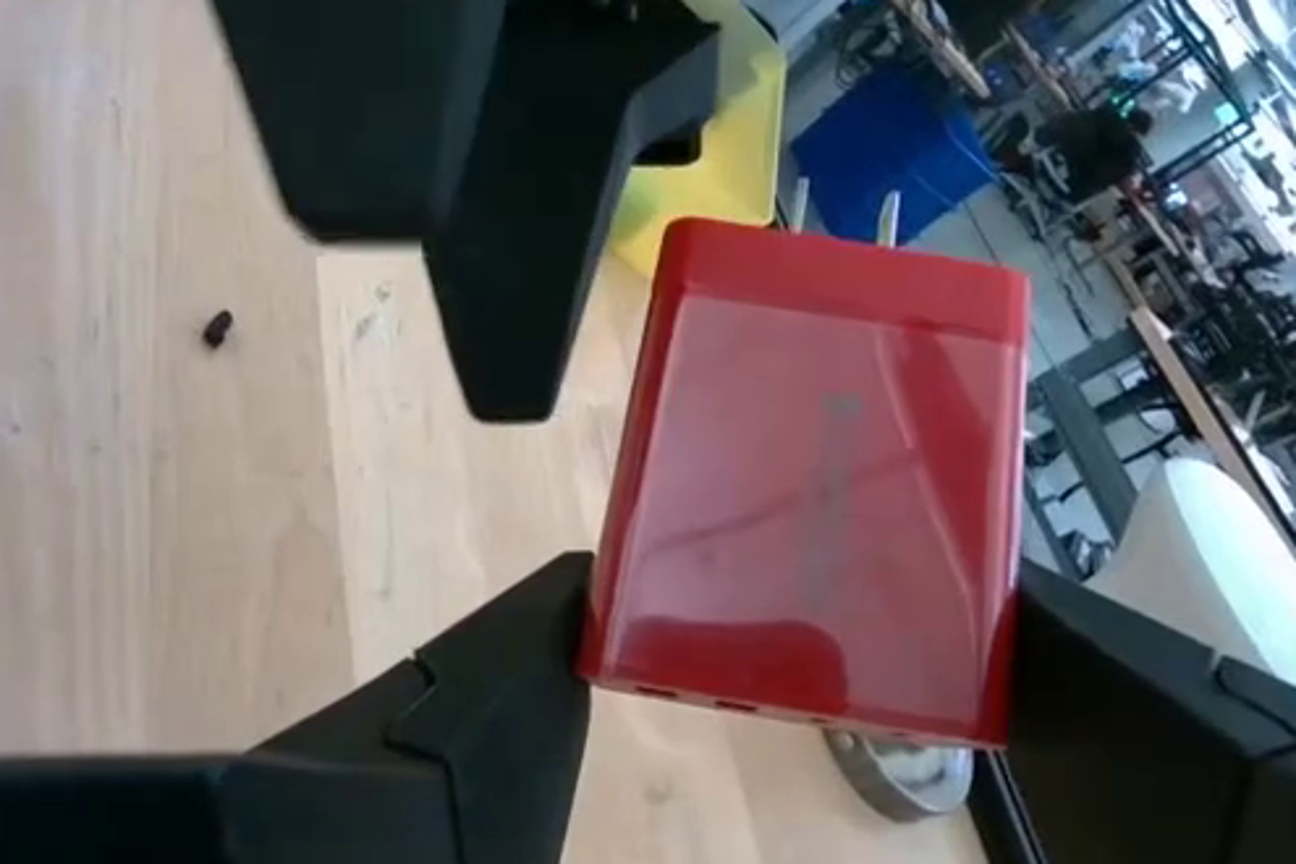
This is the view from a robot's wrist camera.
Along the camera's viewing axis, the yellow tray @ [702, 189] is 39.2 centimetres out.
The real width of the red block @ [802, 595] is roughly 4.4 centimetres.
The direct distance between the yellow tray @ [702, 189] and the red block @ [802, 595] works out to 33.2 centimetres.
